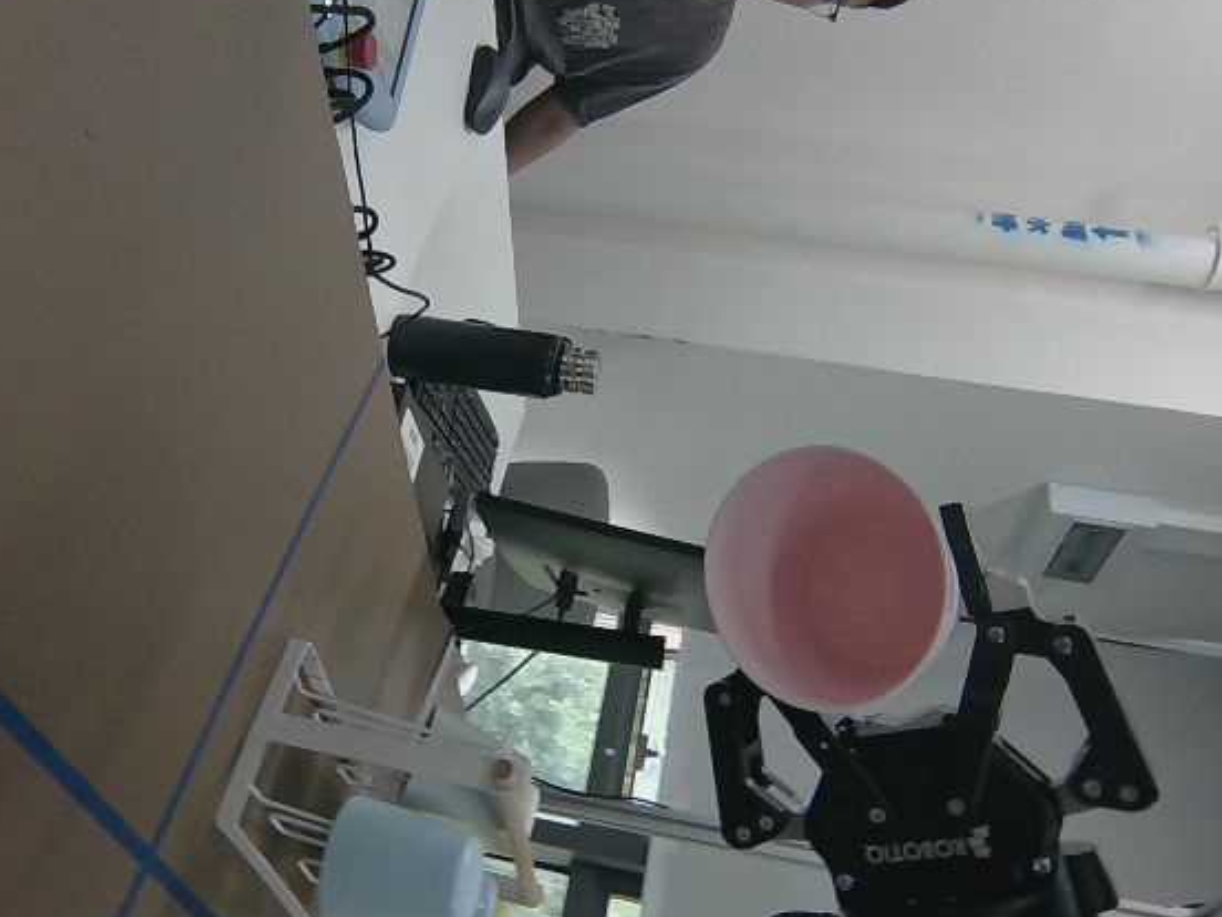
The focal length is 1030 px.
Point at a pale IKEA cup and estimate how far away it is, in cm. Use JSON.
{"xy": [399, 869], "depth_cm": 61.3}
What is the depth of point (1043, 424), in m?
2.345
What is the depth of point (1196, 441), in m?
2.285
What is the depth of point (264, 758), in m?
0.688
